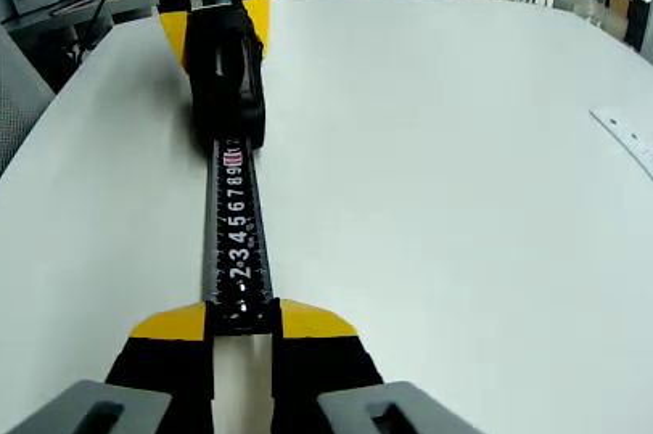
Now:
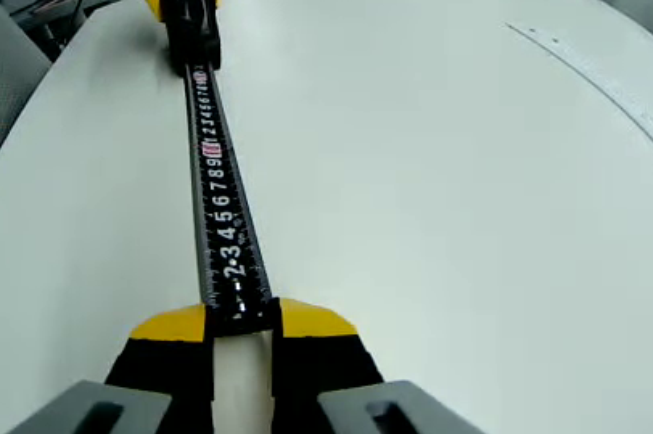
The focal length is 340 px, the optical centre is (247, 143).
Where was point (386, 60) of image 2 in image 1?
[477, 163]
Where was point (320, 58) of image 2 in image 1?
[397, 153]
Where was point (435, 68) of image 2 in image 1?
[530, 179]
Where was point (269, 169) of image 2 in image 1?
hidden
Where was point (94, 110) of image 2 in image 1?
[90, 189]
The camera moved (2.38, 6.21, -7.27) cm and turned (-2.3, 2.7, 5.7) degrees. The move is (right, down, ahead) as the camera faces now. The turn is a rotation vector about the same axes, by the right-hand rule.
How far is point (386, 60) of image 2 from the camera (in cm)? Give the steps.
Same point in image 1: (477, 163)
Lens distortion: too large to triangulate
Depth: about 26.8 cm
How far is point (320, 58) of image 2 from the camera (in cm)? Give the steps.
Same point in image 1: (397, 153)
Lens distortion: too large to triangulate
Depth: about 28.3 cm
